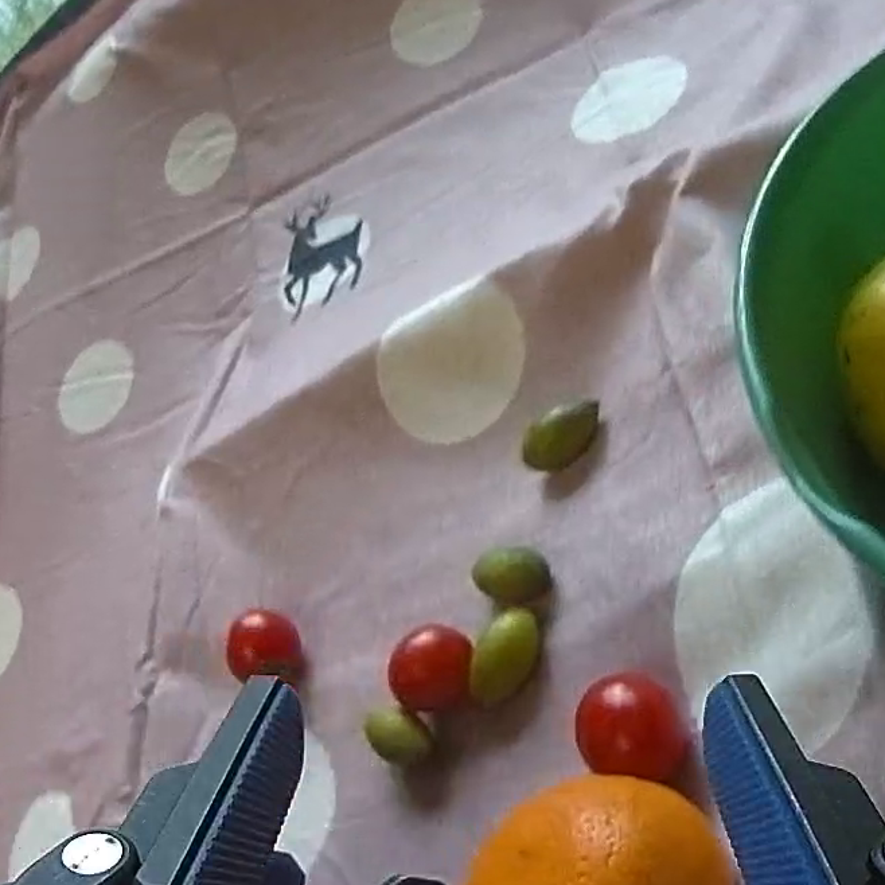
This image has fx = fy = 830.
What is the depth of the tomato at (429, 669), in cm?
26.4
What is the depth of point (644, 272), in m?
0.291
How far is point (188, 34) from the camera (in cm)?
55.9
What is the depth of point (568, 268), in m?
0.305
